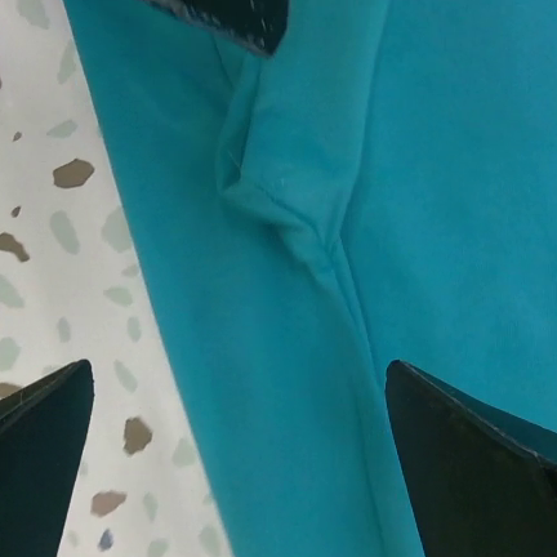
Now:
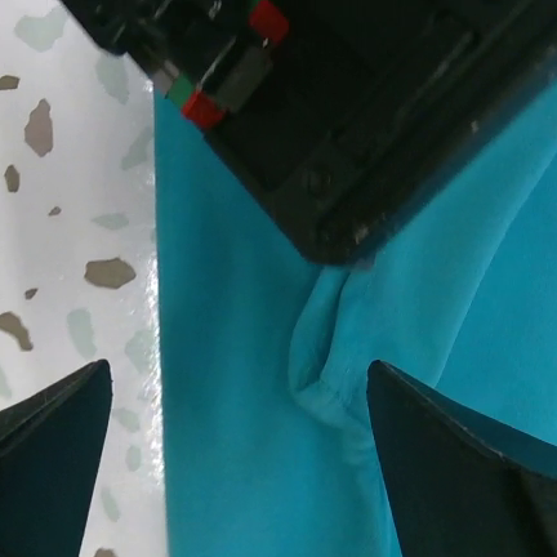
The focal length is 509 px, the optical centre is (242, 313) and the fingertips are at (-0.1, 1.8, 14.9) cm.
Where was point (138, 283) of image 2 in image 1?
[98, 174]
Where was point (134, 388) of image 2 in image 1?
[117, 267]
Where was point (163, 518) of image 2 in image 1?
[169, 372]
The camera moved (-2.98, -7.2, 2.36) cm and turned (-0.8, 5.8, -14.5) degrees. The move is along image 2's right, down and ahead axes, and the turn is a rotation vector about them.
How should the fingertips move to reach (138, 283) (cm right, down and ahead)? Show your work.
Match in image 1: (98, 174)
Lens distortion: small
Corrected for the turn = (98, 174) rotated by (0.8, -5.8, 14.5) degrees = (83, 123)
Parallax in y = 123 - 283 = -160 px
Pixels from centre = 123 - 313 = -190 px
Depth = (focal length × move down - pixels from centre × move ahead) / parallax = (509 × (-7.2) - (-190) × 2.36) / (-160) = (-3664.8 - (-448.4)) / (-160) = -3216.4 / (-160) = 20.1 cm
Right of the camera = (x - centre x) × depth / focal length = (138 - 242) × 20.1 / 509 = -4.1 cm
Down from the camera = (y - centre y) × depth / focal length = (283 - 313) × 20.1 / 509 = -1.2 cm
Offset = (right, down, depth) - fingertips = (-4.1, -1.2, 20.1) - (-0.1, 1.8, 14.9) = (-4.0, -3.0, 5.2) cm
Between the fingers? no
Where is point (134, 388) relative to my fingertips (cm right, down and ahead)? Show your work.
Match in image 1: (117, 267)
Lens distortion: small
Corrected for the turn = (117, 267) rotated by (0.8, -5.8, 14.5) degrees = (78, 221)
Parallax in y = 221 - 388 = -167 px
Pixels from centre = 221 - 313 = -92 px
Depth = (focal length × move down - pixels from centre × move ahead) / parallax = (509 × (-7.2) - (-92) × 2.36) / (-167) = (-3664.8 - (-217.12)) / (-167) = -3447.68 / (-167) = 20.6 cm
Right of the camera = (x - centre x) × depth / focal length = (134 - 242) × 20.6 / 509 = -4.4 cm
Down from the camera = (y - centre y) × depth / focal length = (388 - 313) × 20.6 / 509 = 3.0 cm
Offset = (right, down, depth) - fingertips = (-4.4, 3.0, 20.6) - (-0.1, 1.8, 14.9) = (-4.3, 1.2, 5.7) cm
Between the fingers? no
